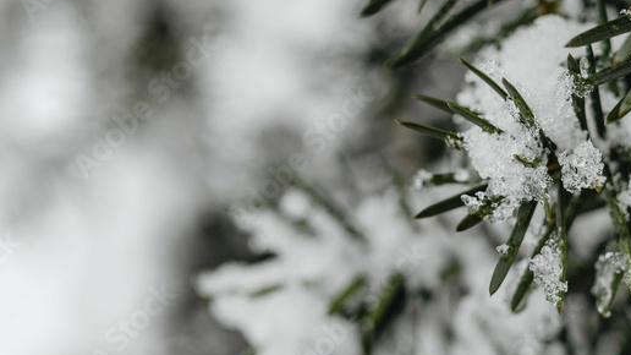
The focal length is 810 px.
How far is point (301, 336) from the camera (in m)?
0.220
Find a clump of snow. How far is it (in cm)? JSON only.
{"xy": [522, 138], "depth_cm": 14.9}
